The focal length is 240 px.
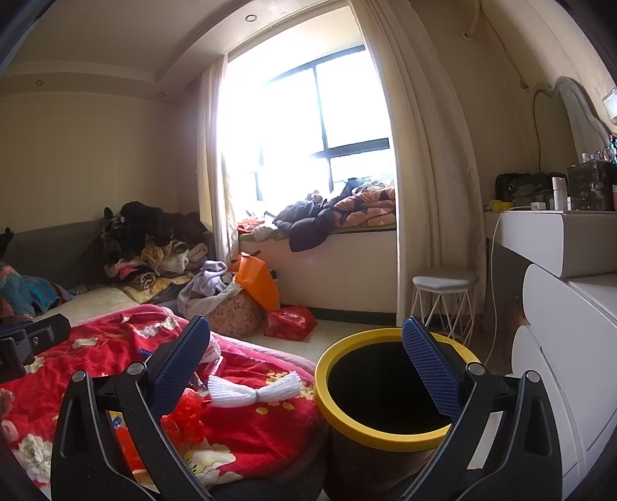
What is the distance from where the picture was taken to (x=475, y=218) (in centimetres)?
105.5

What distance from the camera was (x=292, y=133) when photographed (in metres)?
2.410

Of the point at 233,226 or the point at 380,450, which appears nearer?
the point at 380,450

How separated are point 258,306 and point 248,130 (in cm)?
198.4

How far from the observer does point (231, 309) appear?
1.507m

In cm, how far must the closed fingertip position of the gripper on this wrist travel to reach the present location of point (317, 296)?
165.0

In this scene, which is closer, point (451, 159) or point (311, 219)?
point (451, 159)

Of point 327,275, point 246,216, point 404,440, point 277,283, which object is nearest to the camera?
point 404,440

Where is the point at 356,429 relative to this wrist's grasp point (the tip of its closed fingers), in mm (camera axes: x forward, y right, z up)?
(75, 53, -159)

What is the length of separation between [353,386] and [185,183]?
2789mm

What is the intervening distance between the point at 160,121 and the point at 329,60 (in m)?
2.182

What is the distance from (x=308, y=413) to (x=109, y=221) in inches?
80.57

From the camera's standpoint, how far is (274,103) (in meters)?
2.452

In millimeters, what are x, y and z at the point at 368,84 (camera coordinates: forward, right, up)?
(1890, 614, 1697)

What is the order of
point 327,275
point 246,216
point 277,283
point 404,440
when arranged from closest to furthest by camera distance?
point 404,440 < point 327,275 < point 277,283 < point 246,216

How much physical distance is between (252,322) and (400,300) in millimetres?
1026

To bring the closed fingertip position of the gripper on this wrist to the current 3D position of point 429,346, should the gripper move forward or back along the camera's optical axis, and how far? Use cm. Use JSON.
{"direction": "back", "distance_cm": 4.5}

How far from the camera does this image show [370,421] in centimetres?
37.5

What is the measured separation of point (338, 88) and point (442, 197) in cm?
175.6

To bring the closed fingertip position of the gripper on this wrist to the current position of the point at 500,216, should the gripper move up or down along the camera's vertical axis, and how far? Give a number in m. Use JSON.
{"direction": "up", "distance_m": 0.189}

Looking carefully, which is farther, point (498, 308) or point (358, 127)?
point (358, 127)

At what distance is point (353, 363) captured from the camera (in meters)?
0.391

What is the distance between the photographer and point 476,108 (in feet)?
3.063

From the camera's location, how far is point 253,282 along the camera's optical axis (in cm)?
160.9

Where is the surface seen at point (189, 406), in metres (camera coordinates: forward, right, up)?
(0.253, -0.166, -0.218)

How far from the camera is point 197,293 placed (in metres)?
1.521

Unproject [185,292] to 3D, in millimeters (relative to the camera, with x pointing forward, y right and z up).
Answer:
(1507, -860, -277)
